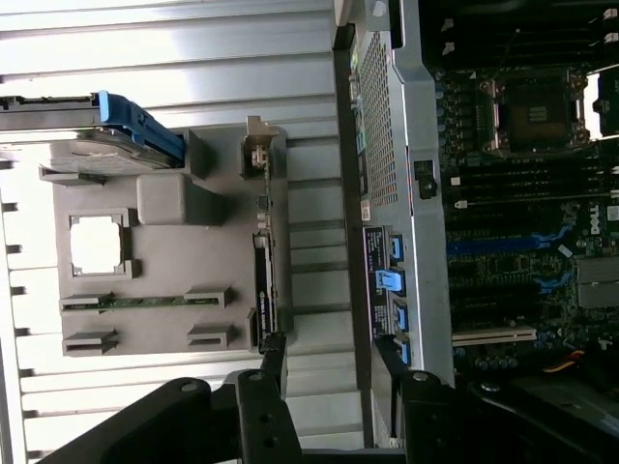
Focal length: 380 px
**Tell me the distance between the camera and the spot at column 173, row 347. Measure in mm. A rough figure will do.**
It's roughly 357 mm from the lens.

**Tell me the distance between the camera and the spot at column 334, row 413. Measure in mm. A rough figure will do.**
It's roughly 369 mm from the lens.

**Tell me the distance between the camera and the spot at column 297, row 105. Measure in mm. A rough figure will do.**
It's roughly 359 mm from the lens.

